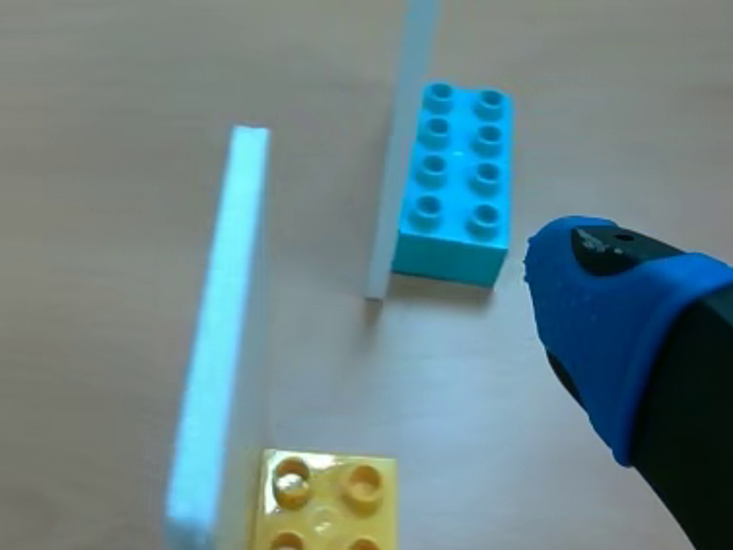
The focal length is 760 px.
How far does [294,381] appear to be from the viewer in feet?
0.71

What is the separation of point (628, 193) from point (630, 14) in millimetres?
100

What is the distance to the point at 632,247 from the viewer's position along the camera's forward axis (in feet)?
0.33

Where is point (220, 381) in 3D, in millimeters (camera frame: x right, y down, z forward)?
(-19, 14, 97)

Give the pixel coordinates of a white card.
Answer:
(214, 405)

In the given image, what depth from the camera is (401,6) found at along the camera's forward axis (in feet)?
1.04

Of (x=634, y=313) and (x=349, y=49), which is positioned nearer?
(x=634, y=313)

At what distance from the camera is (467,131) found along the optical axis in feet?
0.81

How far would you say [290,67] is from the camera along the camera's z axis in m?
0.29

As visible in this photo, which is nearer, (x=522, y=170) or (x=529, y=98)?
(x=522, y=170)

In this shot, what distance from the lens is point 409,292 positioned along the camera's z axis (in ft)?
0.78

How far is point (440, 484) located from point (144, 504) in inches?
3.01

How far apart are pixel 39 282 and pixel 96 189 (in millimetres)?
40

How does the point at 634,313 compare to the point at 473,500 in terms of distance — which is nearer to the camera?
the point at 634,313

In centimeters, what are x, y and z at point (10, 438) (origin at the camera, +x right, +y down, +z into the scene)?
(-9.7, 4.5, 20.1)

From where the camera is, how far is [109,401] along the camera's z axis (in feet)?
0.69

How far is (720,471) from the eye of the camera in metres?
0.09
